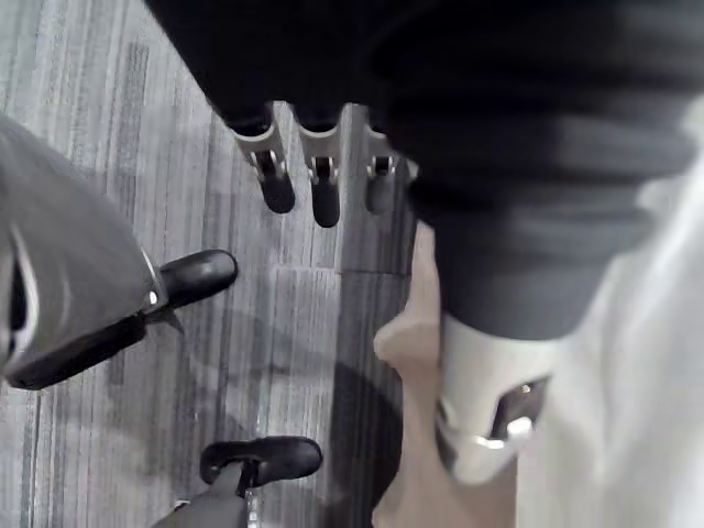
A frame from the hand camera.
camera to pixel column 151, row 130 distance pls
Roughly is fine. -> Roughly 0.53 m.
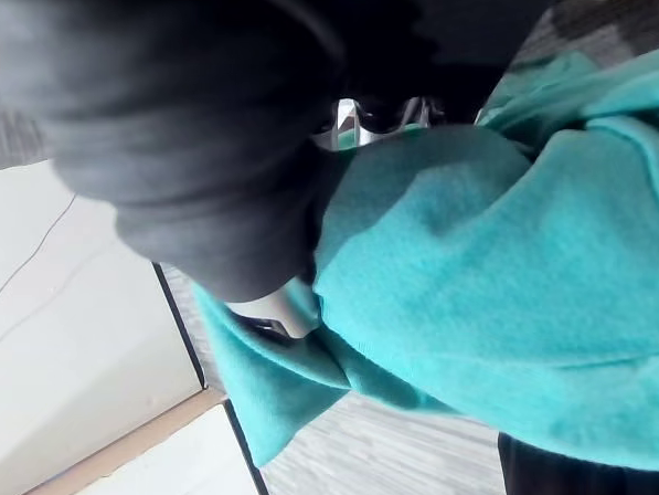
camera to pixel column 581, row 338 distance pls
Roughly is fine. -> Roughly 0.06 m.
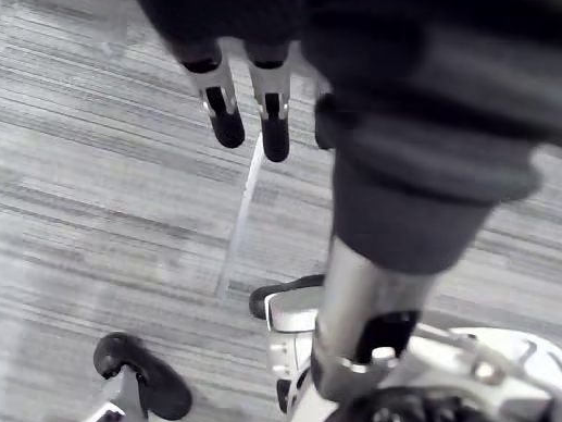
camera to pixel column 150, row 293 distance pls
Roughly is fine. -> Roughly 0.57 m.
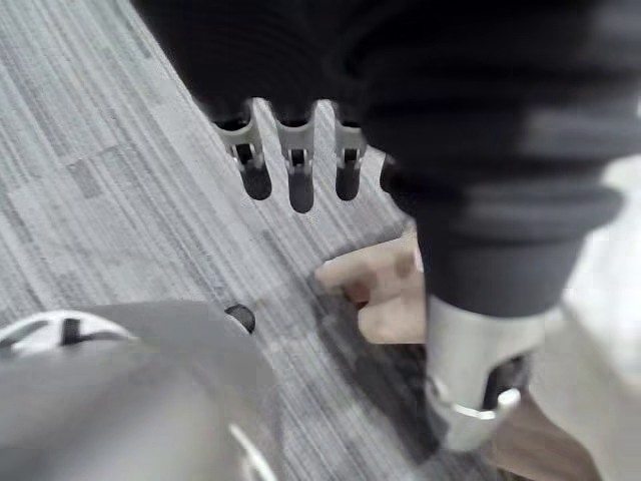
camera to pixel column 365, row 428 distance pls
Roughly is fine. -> Roughly 0.54 m.
